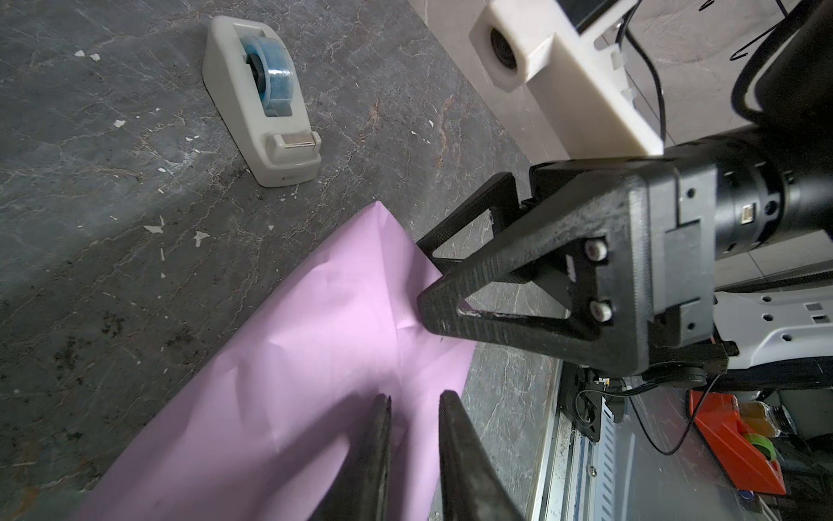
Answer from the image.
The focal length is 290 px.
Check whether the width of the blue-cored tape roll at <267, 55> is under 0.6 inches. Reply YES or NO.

NO.

